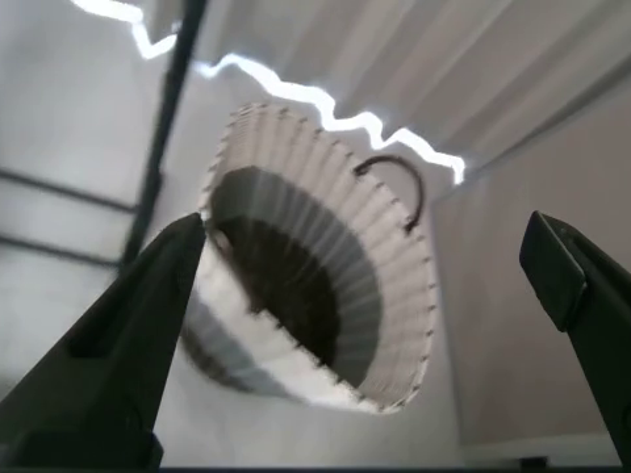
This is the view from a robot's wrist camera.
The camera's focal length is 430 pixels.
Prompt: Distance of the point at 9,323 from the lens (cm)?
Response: 81.3 centimeters

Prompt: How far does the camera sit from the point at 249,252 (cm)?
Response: 99.3 centimeters

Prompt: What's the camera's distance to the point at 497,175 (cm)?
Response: 127.4 centimeters

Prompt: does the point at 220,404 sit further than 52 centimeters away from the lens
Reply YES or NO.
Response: YES

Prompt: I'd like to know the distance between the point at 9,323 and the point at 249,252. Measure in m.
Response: 0.474 meters

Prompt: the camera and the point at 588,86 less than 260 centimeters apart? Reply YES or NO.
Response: YES

